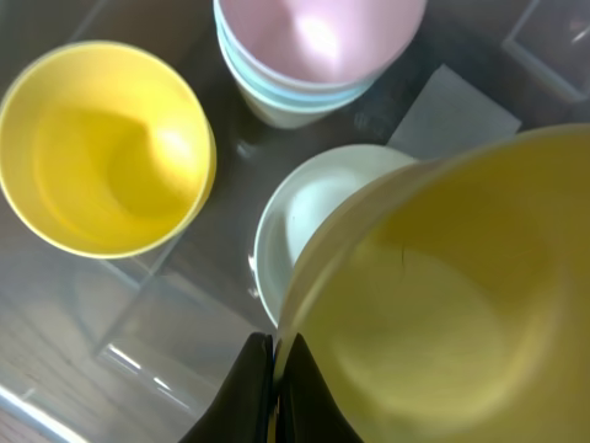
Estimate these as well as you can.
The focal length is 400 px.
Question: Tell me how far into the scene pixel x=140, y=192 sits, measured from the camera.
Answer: 0.220 m or so.

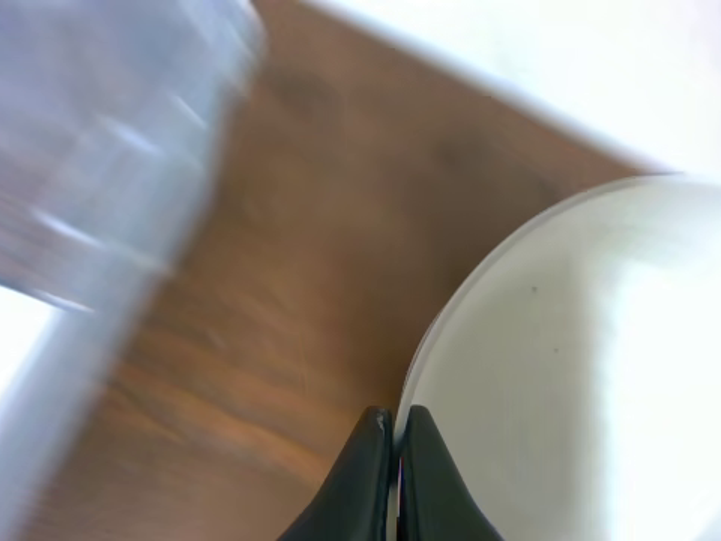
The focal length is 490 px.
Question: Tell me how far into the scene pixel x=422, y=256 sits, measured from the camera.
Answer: 0.342 m or so.

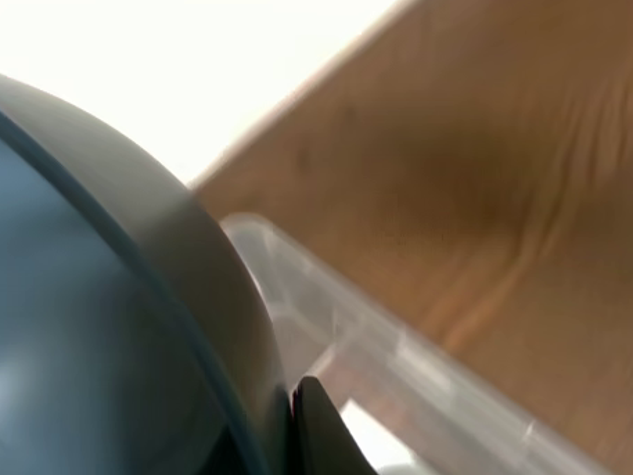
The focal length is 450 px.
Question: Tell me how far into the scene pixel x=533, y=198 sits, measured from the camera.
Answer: 0.465 m or so.

